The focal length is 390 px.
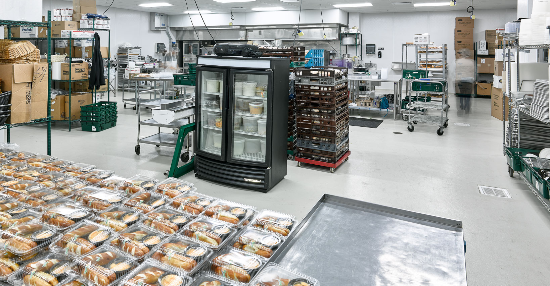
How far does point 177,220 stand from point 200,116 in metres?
3.12

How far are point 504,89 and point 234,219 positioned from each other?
5647 millimetres

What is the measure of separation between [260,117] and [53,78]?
5221 mm

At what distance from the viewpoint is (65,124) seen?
7756 millimetres

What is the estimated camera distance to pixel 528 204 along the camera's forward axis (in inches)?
162

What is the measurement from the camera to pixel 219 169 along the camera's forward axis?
440cm

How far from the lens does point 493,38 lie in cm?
1358

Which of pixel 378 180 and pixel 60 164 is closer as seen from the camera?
pixel 60 164

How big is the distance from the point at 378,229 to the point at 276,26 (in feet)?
46.5

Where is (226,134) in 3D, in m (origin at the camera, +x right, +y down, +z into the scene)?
(-0.54, -0.09, 4.25)

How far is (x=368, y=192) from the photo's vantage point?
4399 millimetres

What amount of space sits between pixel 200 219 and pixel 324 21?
534 inches

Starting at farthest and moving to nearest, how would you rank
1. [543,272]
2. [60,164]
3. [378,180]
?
[378,180], [543,272], [60,164]

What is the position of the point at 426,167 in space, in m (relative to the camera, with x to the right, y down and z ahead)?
(2.10, 0.33, 5.47)

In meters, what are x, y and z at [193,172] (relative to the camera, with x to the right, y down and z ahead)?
(-1.05, 0.38, 4.91)

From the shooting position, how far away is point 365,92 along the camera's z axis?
11577mm

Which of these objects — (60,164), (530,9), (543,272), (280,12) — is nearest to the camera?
(60,164)

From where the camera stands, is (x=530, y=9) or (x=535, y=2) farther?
(x=530, y=9)

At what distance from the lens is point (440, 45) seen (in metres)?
14.4

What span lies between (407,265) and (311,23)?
1389 cm

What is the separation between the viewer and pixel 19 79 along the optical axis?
302cm

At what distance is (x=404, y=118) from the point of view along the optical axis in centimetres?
909
